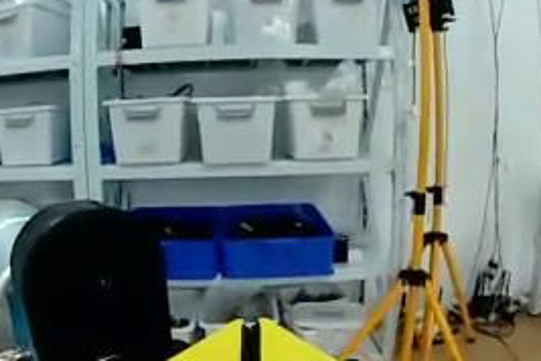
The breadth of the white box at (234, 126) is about 0.8 feet.
